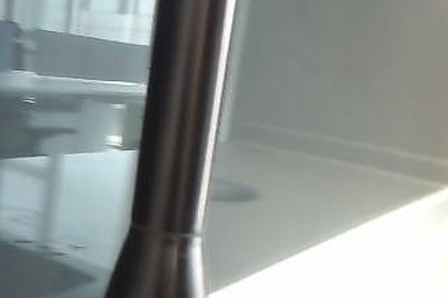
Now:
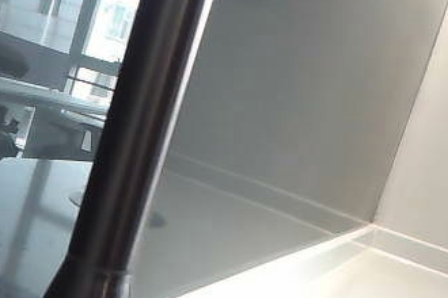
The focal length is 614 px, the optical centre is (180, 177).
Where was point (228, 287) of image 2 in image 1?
[331, 252]
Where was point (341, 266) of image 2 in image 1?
out of view
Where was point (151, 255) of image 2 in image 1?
[241, 226]
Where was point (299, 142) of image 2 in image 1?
[390, 90]
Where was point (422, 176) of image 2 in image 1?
out of view
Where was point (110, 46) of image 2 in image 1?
hidden
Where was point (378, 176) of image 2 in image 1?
out of view
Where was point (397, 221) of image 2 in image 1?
out of view
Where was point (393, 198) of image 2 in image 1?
out of view
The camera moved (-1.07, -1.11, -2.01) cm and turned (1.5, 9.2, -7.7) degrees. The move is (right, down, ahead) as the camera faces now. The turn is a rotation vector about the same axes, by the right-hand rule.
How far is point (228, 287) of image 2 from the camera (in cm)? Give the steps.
In image 1: (331, 252)
Lens distortion: small
With the camera's turn undone = (331, 252) rotated by (-1.5, -9.2, 7.7) degrees = (218, 279)
Shift in x = 218 − 228 = -10 px
Pixels from centre = 218 − 180 = 38 px
Depth = (focal length × move right − pixels from centre × move ahead) ÷ shift = (614 × (-1.07) − 38 × (-2.01)) ÷ (-10) = (-656.98 − (-76.38)) ÷ (-10) = -580.6 ÷ (-10) = 58.1 cm
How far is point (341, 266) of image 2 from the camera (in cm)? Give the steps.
In image 1: out of view, so can't triangulate
Depth ≈ 108.8 cm
